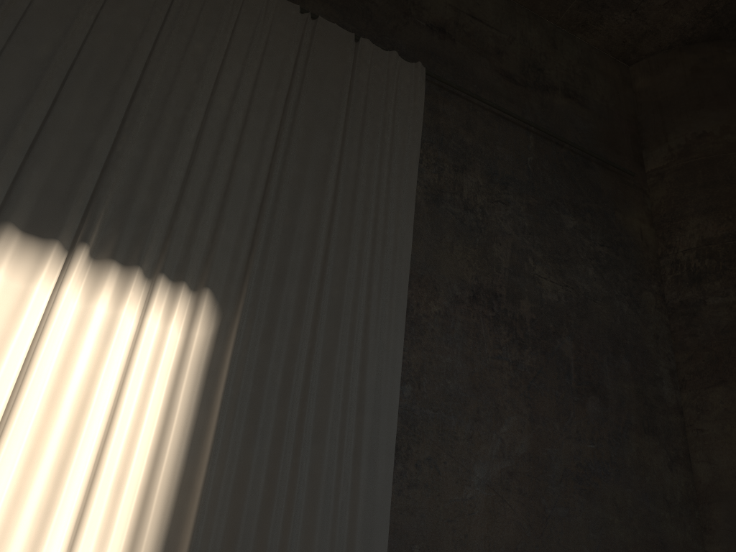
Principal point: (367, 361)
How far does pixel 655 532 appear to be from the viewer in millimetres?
6774

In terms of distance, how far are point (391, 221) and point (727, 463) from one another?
4.73m

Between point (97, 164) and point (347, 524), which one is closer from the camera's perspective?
point (347, 524)

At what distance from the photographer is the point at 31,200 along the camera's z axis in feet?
16.7

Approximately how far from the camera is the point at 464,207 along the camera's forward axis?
760 centimetres

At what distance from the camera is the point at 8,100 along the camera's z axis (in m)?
5.41

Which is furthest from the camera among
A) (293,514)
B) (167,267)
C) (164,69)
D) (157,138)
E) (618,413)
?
(618,413)

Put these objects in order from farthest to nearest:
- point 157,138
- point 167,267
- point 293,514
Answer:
point 157,138 > point 167,267 > point 293,514

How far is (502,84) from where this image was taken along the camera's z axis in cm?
904

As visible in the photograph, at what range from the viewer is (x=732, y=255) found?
27.5 ft

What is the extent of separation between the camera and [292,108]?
22.4ft

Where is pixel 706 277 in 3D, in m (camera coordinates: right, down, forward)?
(4.51, -1.11, 8.40)

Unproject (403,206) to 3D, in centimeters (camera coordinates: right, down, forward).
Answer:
(39, -170, 693)

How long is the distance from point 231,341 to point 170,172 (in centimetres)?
174

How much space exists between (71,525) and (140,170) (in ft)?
10.3

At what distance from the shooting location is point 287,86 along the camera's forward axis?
22.7 ft

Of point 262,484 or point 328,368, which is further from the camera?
point 328,368

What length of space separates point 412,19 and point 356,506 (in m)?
6.93

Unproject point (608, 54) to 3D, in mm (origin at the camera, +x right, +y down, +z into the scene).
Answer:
(4108, -5236, 10793)

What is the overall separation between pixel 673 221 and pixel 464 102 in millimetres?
3463

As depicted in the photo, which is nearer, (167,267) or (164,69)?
(167,267)

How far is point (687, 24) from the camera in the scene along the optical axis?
1020 cm

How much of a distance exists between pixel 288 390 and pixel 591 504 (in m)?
3.45
